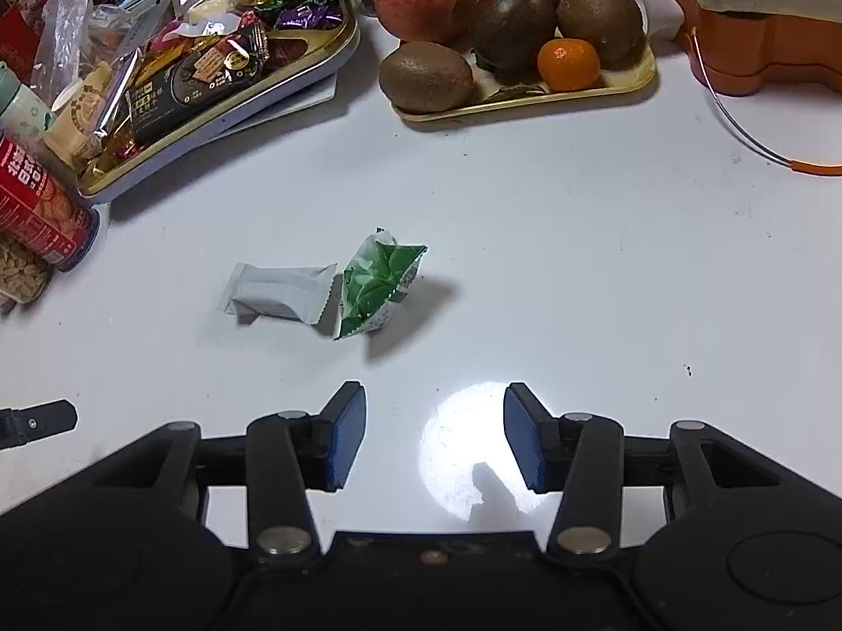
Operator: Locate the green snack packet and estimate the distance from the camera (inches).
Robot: (380,281), 10.4 inches
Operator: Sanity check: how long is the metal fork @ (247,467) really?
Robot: no metal fork in this image
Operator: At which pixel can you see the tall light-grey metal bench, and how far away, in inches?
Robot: not visible
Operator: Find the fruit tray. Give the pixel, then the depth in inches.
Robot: (641,78), 12.0 inches
